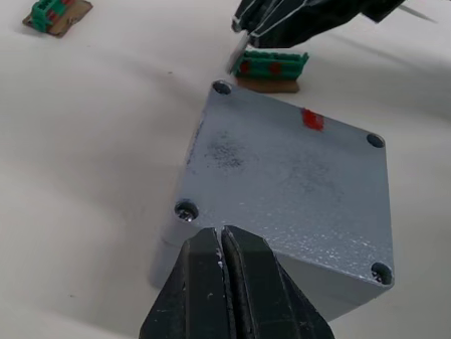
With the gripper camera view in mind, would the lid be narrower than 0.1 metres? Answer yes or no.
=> yes
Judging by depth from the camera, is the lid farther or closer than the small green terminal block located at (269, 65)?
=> closer
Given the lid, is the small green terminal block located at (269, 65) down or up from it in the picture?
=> up
